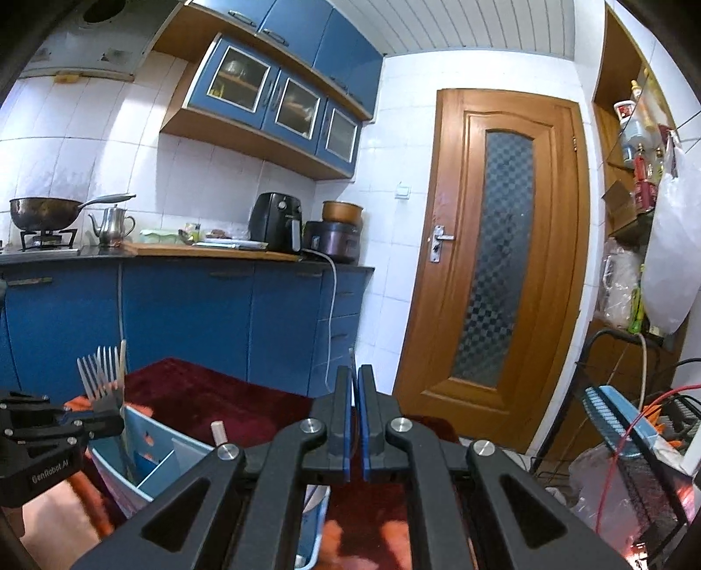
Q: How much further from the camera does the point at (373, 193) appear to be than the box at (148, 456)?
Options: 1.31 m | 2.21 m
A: 1.31 m
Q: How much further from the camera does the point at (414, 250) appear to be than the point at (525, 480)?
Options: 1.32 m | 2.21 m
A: 1.32 m
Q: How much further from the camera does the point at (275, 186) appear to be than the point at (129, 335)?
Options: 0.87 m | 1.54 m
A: 0.87 m
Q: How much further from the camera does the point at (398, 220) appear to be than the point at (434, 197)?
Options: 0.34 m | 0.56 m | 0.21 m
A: 0.21 m
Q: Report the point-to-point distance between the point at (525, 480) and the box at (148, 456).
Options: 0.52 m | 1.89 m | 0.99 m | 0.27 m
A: 0.27 m
